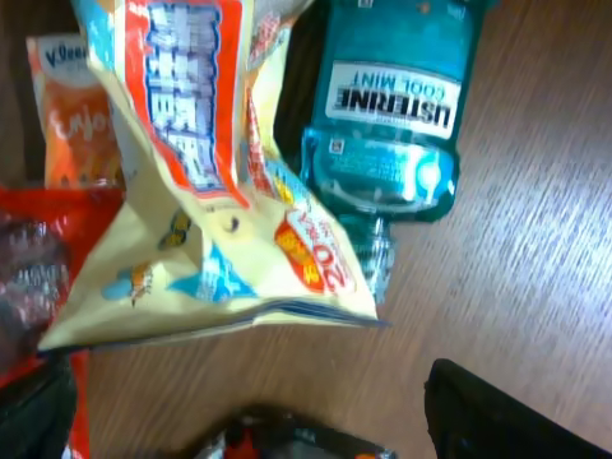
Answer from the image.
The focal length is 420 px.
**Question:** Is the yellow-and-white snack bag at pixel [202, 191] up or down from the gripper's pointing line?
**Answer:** up

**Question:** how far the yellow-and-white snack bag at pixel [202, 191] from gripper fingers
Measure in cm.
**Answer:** 6.7 cm

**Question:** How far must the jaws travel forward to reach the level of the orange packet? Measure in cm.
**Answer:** 11.3 cm

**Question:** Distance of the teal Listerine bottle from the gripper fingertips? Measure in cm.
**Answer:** 13.0 cm

